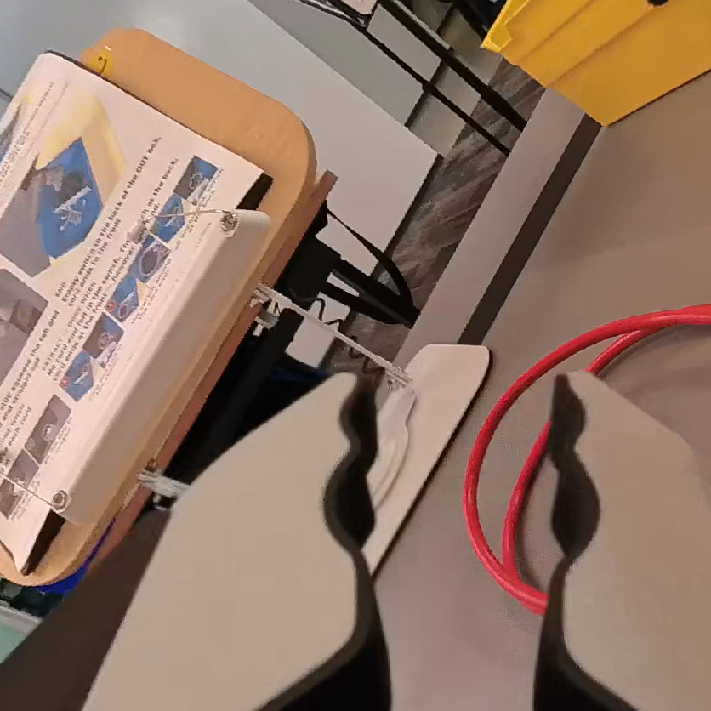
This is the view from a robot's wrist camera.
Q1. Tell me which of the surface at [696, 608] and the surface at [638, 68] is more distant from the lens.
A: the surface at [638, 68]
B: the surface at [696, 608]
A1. A

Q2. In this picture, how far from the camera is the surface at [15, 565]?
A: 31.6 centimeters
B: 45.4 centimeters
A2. B

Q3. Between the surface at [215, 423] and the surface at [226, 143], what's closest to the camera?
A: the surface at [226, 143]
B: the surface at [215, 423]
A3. A

